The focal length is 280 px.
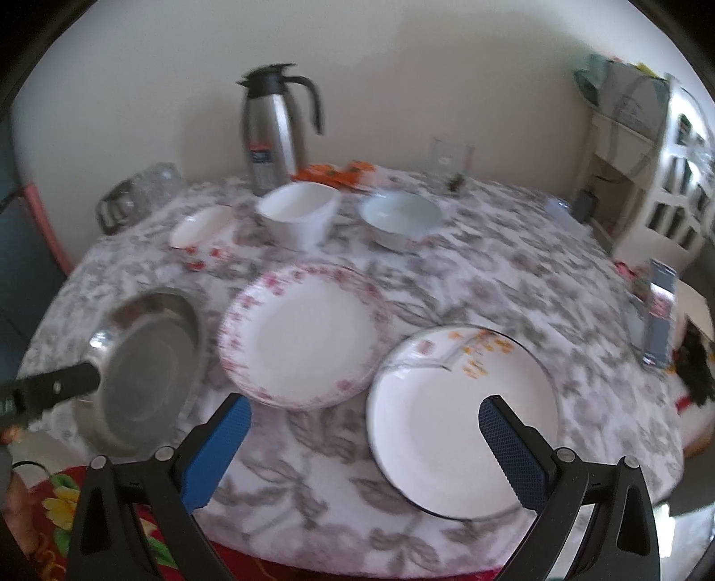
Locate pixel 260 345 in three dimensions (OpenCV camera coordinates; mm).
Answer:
(-110, 33, 280)

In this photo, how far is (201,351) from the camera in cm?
24.1

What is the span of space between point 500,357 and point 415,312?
10.8 cm

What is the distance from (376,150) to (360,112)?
0.340 feet

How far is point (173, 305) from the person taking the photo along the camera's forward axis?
0.299 metres

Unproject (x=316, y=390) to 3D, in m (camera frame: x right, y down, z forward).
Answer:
(-0.043, 0.070, 0.246)

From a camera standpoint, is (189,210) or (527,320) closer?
(527,320)

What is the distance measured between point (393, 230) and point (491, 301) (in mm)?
166

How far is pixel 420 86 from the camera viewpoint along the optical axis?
441mm

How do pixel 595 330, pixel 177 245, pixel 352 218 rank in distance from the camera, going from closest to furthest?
pixel 595 330 → pixel 177 245 → pixel 352 218

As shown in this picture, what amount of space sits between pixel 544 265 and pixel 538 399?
0.245 metres

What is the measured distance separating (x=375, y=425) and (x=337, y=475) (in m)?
0.057

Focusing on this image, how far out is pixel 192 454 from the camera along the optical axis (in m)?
0.062

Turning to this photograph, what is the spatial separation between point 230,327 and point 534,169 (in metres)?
0.761

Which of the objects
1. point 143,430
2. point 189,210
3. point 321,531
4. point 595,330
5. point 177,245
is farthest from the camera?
point 189,210

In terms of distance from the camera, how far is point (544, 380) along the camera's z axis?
8.73 inches

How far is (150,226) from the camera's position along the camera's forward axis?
480 mm

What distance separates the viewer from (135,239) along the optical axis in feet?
1.485

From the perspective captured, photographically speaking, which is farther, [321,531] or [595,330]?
[595,330]

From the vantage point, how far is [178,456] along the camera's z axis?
6.0cm

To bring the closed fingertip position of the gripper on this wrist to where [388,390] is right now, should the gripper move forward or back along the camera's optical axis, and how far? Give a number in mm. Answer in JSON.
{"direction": "forward", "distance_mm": 103}

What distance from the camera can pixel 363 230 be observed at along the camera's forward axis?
410 mm

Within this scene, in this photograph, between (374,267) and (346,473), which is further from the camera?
(374,267)

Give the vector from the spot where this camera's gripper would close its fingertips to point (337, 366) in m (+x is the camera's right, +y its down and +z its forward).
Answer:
(-0.026, 0.014, 0.136)

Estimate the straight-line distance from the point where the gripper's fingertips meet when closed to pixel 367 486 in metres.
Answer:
0.125

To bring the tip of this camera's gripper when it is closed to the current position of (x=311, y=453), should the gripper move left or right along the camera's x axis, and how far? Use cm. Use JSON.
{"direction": "left", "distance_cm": 4.6}

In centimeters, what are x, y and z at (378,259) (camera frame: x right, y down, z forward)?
(2.2, -7.5, 36.7)
